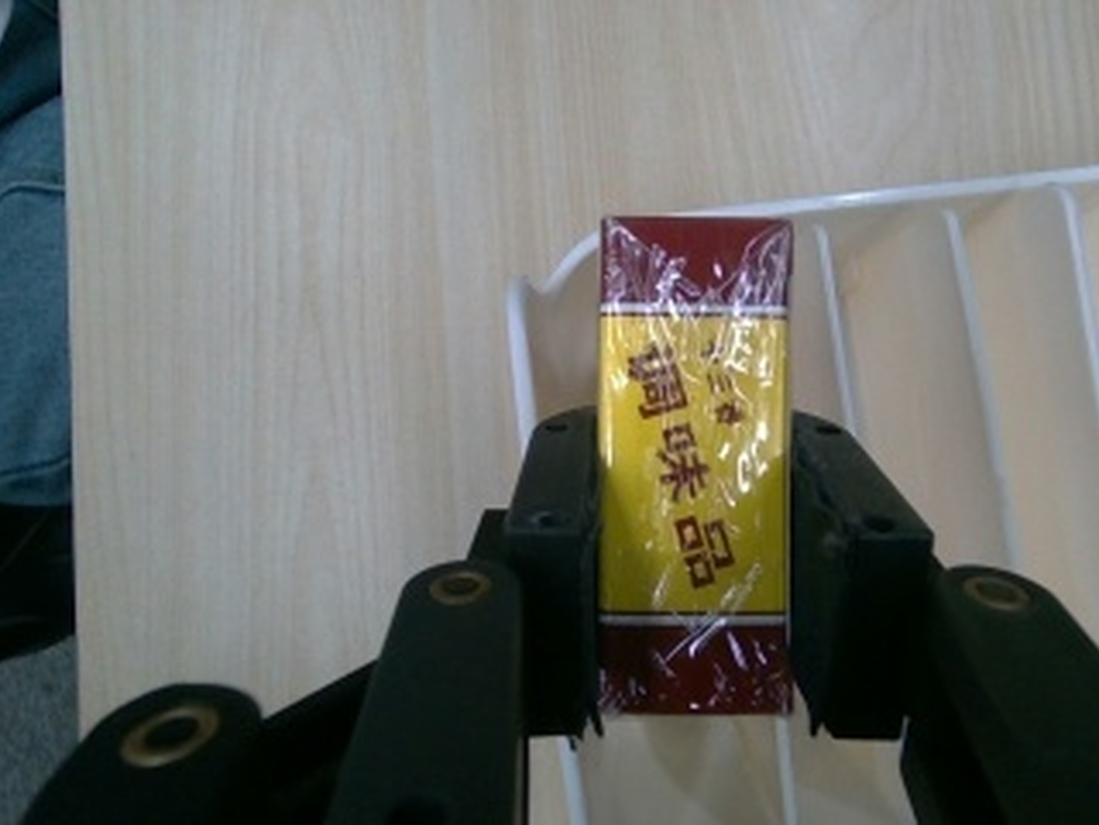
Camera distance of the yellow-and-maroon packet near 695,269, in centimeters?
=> 9.2cm
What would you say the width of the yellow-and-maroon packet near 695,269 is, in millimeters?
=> 22mm
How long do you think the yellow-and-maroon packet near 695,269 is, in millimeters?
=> 60mm
